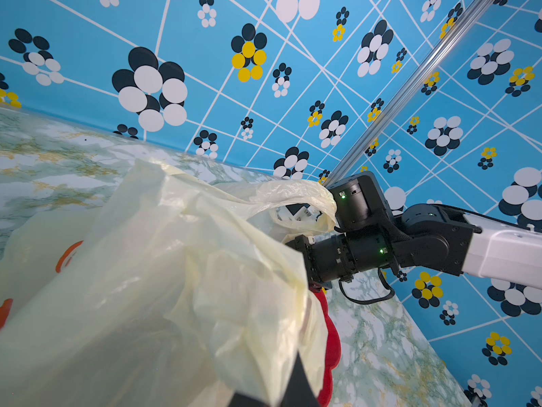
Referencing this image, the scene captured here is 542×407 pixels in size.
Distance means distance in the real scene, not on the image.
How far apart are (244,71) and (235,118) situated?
0.119 metres

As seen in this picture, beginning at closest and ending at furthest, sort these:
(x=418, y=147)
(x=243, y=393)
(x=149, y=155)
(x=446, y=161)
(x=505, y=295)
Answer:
(x=243, y=393)
(x=149, y=155)
(x=505, y=295)
(x=446, y=161)
(x=418, y=147)

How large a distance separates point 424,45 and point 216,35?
666mm

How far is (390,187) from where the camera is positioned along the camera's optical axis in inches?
32.33

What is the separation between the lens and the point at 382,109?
2.722ft

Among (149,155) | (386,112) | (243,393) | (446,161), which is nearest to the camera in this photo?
(243,393)

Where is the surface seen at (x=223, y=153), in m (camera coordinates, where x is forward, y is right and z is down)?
(0.692, -0.144, -0.146)

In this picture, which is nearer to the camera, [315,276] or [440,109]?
[315,276]

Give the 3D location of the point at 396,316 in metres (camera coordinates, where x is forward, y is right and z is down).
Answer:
(0.652, 0.348, 0.291)

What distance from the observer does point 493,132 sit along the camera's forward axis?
0.627 metres

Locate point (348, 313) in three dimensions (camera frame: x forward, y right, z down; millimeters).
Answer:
(547, 180, 239)

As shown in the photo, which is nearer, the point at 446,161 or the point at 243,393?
the point at 243,393

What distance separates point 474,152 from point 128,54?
3.009 ft

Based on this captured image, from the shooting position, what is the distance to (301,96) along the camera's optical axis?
666 mm

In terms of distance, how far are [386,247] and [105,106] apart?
1.969 ft

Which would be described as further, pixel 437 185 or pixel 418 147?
pixel 418 147

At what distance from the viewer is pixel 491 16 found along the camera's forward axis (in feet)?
2.105

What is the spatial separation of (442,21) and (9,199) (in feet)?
3.542

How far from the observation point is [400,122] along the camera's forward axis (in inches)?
32.20

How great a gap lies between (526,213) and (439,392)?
0.460 meters

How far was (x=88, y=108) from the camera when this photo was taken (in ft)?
1.564

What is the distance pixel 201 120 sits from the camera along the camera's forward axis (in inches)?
23.46

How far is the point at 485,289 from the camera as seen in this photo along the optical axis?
620mm
